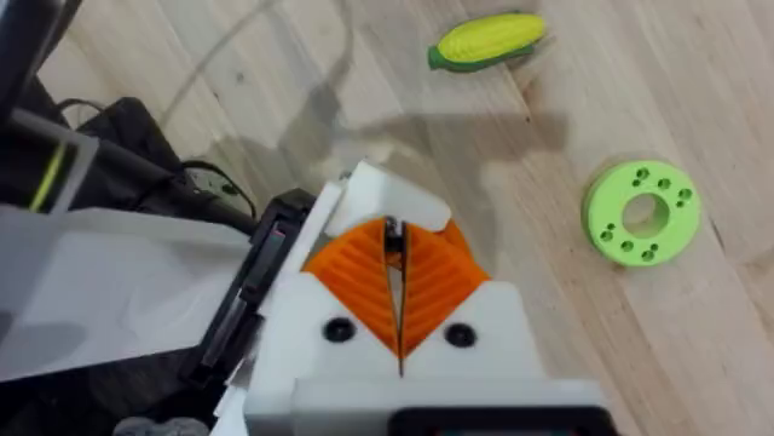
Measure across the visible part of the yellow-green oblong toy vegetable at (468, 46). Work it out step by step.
Physical span ≈ 9.4 cm
Opposite edges: (428, 60), (543, 23)
Span in pixels = sqrt((543 - 428)^2 + (60 - 23)^2) = 121 px
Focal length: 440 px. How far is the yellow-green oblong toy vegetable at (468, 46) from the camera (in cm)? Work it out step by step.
Distance from the camera = focal length * physical span / span in pixels = 440 * 9.4 / 121 = 34.2 cm
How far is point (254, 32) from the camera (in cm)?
38.2
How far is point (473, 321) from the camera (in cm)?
12.9
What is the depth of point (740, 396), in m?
0.405
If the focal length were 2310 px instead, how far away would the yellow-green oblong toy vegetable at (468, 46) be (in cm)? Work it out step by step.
Distance from the camera = focal length * physical span / span in pixels = 2310 * 9.4 / 121 = 179.5 cm
